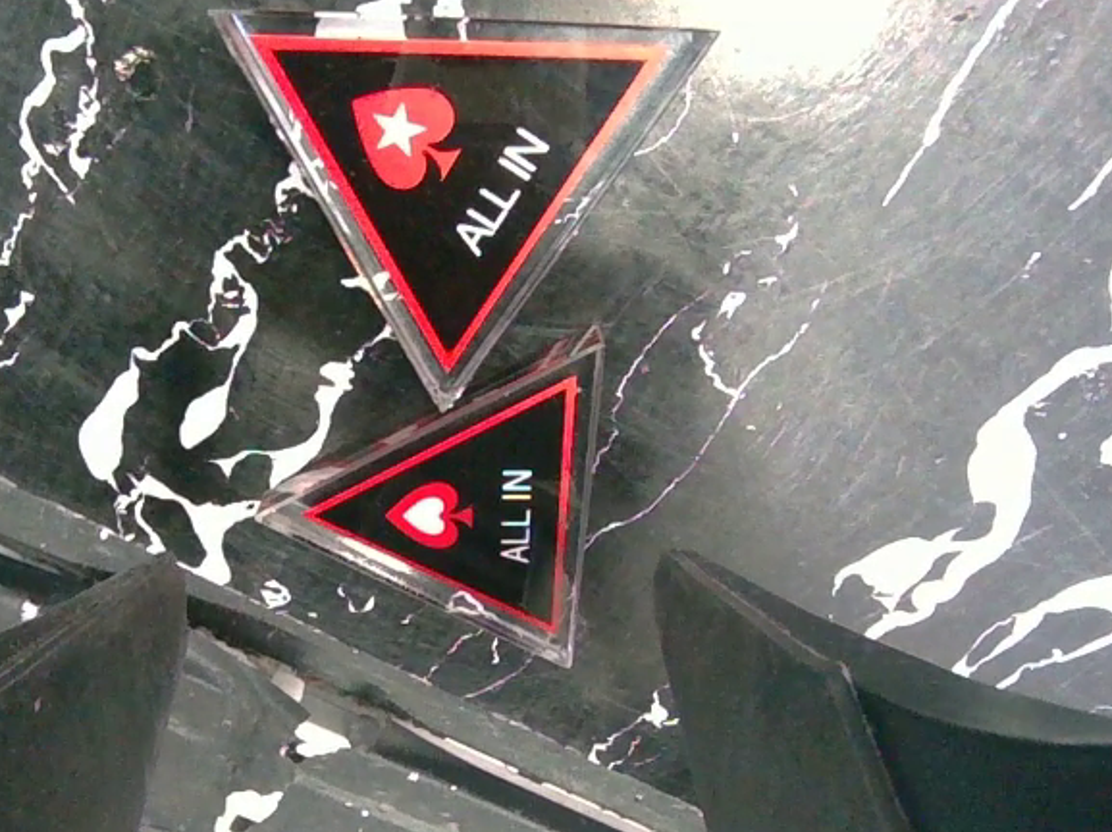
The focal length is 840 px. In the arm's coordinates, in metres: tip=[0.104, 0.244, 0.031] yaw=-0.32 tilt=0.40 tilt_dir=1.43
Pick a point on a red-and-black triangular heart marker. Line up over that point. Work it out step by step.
Red-and-black triangular heart marker: pixel (446, 509)
Spot straight below the gripper: (426, 531)
Gap right in the image ≈ 0.003 m
Gap up in the image ≈ 0.005 m
Image right, in the arm's axes = (cos(yaw), sin(yaw)) = (cos(-0.32), sin(-0.32)) = (0.949, -0.315)
Image up, in the arm's axes = (-sin(yaw), cos(yaw)) = (0.315, 0.949)
Move = gap right × image right + gap up × image up = 0.003 × (0.949, -0.315) + 0.005 × (0.315, 0.949) = (0.004, 0.004) m
Goal = tip + move = (0.104, 0.244) + (0.004, 0.004) = (0.108, 0.248) m
Distance to move = √(0.004² + 0.004²) = 0.006 m
Lined up to begin with (within 0.02 m)? 0.006 < 0.02, so yes
